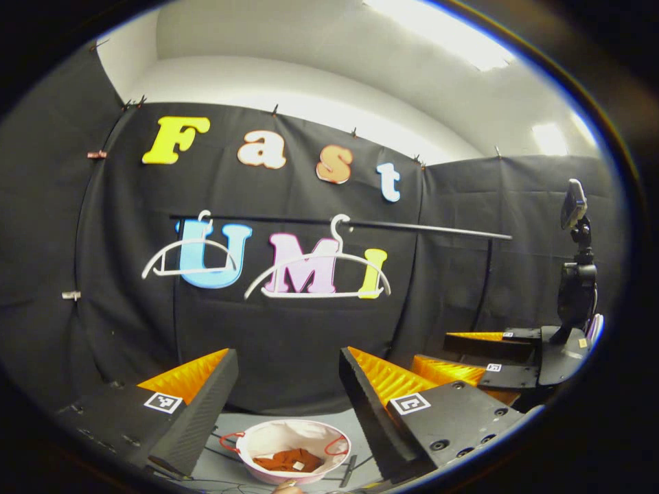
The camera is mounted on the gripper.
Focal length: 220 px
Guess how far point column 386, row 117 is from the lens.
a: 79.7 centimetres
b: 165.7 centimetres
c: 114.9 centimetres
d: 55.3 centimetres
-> b
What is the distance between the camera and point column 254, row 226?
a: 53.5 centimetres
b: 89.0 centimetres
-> b
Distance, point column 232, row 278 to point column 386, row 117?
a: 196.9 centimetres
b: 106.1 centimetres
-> a
